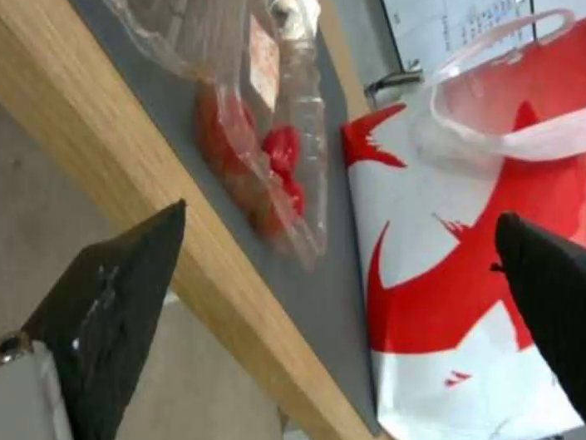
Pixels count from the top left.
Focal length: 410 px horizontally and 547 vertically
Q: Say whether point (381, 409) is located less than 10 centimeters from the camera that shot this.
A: Nope.
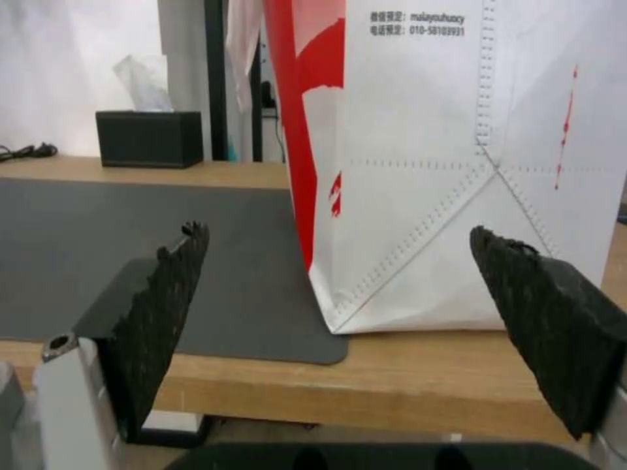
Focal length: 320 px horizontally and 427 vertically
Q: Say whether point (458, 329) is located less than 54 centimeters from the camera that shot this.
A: Yep.
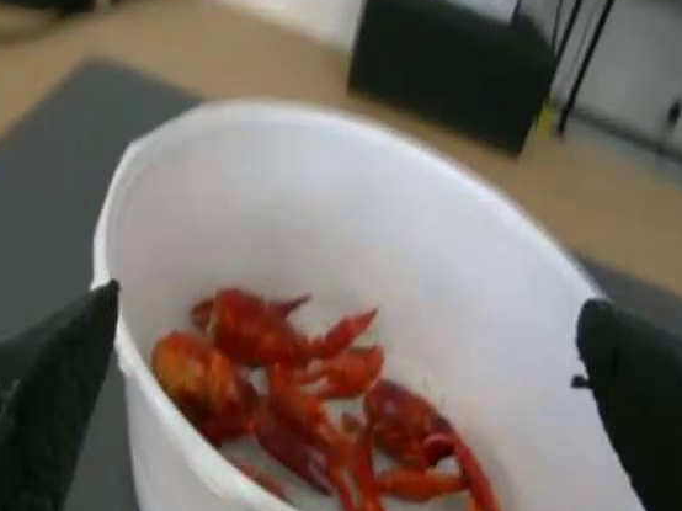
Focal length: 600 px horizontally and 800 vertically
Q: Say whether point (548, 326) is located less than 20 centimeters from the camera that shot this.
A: Nope.
